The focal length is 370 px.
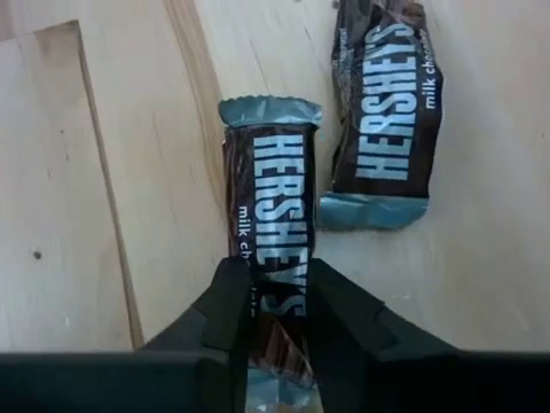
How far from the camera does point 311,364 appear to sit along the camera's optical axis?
0.088 meters

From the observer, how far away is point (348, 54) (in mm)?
120

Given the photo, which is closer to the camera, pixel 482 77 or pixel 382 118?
pixel 382 118

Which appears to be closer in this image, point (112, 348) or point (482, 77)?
point (112, 348)

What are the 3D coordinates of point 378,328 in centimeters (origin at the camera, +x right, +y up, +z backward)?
(1.8, -2.2, -6.7)

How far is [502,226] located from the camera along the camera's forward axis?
0.118 meters

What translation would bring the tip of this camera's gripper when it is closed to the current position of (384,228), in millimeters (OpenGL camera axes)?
(33, 13, -7)

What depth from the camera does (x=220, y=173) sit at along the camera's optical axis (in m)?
0.120

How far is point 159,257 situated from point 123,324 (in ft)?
0.074

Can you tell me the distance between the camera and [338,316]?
2.83 inches

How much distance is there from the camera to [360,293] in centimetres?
8.3

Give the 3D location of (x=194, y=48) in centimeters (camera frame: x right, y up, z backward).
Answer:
(-2.9, 5.6, -13.1)

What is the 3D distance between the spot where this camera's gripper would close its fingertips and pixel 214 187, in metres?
0.034

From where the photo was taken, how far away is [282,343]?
0.094m

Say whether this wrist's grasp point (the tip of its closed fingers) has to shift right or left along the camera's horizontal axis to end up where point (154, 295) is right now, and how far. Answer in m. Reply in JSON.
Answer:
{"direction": "left", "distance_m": 0.037}

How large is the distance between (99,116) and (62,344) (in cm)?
7.5

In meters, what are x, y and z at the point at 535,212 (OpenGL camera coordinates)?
(0.078, -0.002, -0.119)

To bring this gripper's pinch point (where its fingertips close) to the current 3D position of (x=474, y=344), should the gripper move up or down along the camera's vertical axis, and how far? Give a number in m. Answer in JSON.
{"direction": "down", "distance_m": 0.019}

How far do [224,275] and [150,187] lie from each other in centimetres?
4.5

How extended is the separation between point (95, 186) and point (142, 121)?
0.089 ft

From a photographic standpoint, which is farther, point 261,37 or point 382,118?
point 261,37

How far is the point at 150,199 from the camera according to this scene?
0.117 m

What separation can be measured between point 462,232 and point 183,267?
8.5 centimetres

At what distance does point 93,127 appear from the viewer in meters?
0.123

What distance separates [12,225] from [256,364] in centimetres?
9.1
